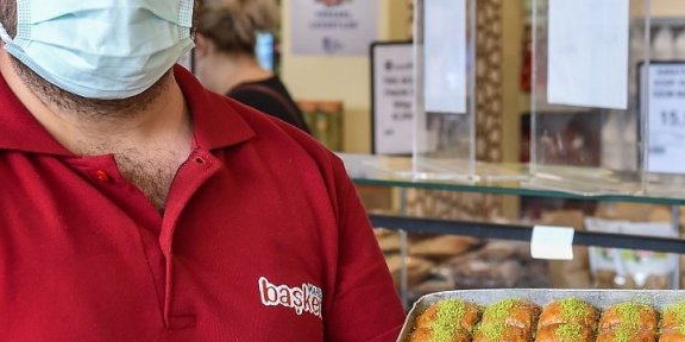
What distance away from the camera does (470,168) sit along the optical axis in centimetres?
370

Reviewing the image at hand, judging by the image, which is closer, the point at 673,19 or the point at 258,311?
the point at 258,311

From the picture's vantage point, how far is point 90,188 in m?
1.76

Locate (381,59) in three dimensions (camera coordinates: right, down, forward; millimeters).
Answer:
(166, -476, 6593)

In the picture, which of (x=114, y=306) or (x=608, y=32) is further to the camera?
(x=608, y=32)

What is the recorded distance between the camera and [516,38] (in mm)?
8180

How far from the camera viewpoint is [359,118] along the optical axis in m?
8.48

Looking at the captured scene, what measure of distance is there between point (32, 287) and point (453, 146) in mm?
2259

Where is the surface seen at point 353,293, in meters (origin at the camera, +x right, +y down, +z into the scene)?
(0.01, 0.16, 2.00)

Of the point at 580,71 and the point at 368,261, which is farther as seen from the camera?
the point at 580,71

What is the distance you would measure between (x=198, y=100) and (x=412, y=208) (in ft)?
17.2

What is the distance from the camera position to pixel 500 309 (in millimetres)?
1885

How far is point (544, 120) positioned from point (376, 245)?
165cm

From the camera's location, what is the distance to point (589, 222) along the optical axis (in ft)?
17.5

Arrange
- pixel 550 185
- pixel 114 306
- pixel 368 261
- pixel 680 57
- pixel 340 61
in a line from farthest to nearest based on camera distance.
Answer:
1. pixel 340 61
2. pixel 680 57
3. pixel 550 185
4. pixel 368 261
5. pixel 114 306

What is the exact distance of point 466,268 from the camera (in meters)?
5.36

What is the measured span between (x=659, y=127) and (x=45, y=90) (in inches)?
150

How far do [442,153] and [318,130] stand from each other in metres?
4.44

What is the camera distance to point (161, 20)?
6.02 ft

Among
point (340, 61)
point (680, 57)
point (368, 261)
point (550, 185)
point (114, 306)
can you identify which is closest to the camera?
point (114, 306)

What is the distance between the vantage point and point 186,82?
2.05 meters

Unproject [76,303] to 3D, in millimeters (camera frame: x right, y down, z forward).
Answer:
(-288, 144, 1673)

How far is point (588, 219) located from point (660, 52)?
1.14m
